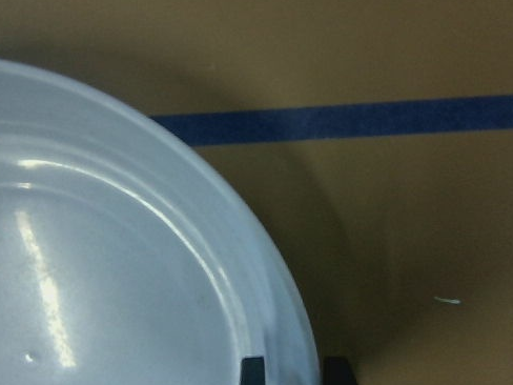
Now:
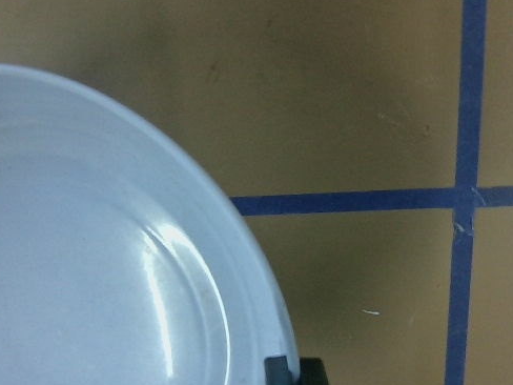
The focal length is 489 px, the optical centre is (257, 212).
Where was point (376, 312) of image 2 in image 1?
[456, 301]
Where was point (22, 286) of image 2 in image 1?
out of view
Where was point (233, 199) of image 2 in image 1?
[230, 115]
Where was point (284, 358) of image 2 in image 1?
on the gripper
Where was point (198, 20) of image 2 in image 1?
out of view
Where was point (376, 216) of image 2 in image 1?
[462, 140]
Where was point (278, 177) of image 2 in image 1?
[302, 76]
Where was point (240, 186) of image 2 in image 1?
[240, 93]
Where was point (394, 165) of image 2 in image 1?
[495, 53]
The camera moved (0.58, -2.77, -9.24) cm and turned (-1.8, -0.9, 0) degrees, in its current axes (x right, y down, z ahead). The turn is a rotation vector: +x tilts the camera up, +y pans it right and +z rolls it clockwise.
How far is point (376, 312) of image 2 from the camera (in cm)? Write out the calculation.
Match in image 1: (456, 301)
Lens distortion: small
Without the rotation = (456, 301) rotated by (1.8, 0.9, 0) degrees = (464, 286)
Parallax in x = 464 − 376 = 88 px
Pixels from centre = 464 − 257 = 207 px
Depth = (focal length × move right − pixels from centre × move ahead) / parallax = (489 × 0.58 − 207 × (-9.24)) / 88 = (283.62 − (-1912.68)) / 88 = 2196.3 / 88 = 25.0 cm
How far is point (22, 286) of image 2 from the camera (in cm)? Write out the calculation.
Match in image 1: out of view, so can't triangulate
Depth by eye ≈ 18.9 cm
